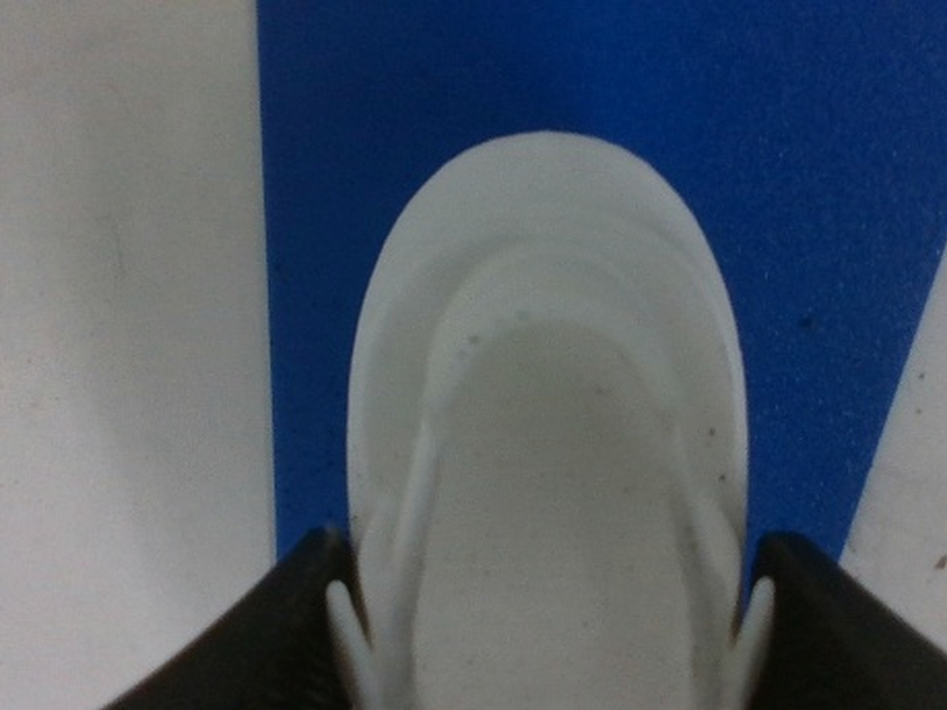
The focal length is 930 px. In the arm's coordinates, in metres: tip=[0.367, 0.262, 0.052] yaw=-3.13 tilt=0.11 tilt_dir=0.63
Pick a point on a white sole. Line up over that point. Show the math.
White sole: at (545, 432)
Where the gripper would land: (539, 628)
Offset right in the picture ≈ 0.001 m
Offset up in the picture ≈ 0.030 m
Picture right, in the arm's axes = (cos(yaw), sin(yaw)) = (cos(-3.13), sin(-3.13)) = (-1.000, -0.012)
Picture up, in the arm's axes = (-sin(yaw), cos(yaw)) = (0.012, -1.000)
Move = offset right × picture right + offset up × picture up = 0.001 × (-1.000, -0.012) + 0.030 × (0.012, -1.000) = (-0.001, -0.030) m
New position = tip + move = (0.367, 0.262) + (-0.001, -0.030) = (0.366, 0.232) m
Length of the move = √((-0.001)² + (-0.030)²) = 0.030 m
Lined up before moving (within 0.02 m)? 0.030 ≥ 0.02, so no
